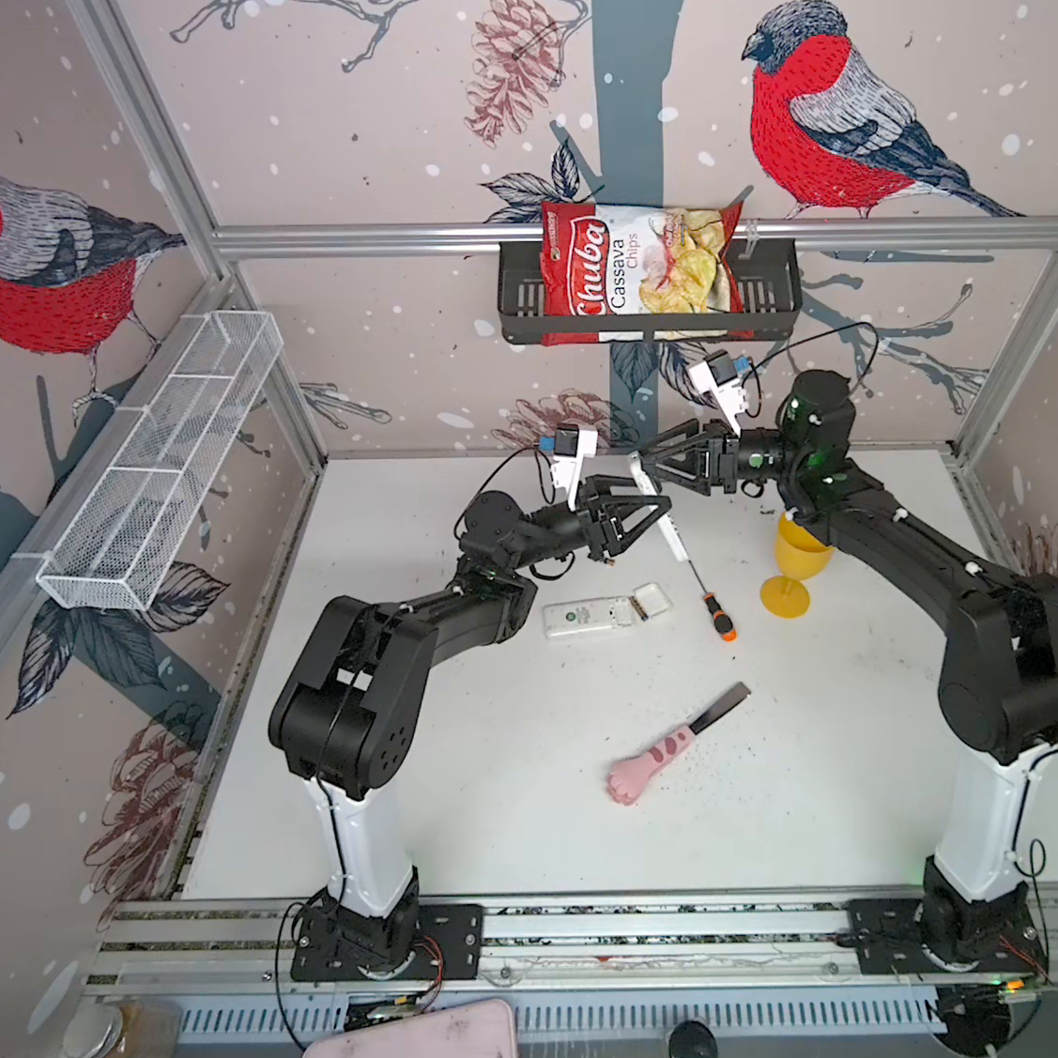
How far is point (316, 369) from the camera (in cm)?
113.1
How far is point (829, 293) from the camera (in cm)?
104.6
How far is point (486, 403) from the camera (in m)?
1.206
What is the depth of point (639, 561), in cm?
108.0
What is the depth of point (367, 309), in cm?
106.8
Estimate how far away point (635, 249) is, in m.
0.880
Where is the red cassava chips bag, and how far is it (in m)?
(611, 274), 0.888 m
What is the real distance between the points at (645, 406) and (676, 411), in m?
0.058
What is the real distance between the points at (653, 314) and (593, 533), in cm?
33.8
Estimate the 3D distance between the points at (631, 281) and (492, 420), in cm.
44.4
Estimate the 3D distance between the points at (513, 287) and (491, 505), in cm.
40.7
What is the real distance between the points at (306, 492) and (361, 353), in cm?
30.1
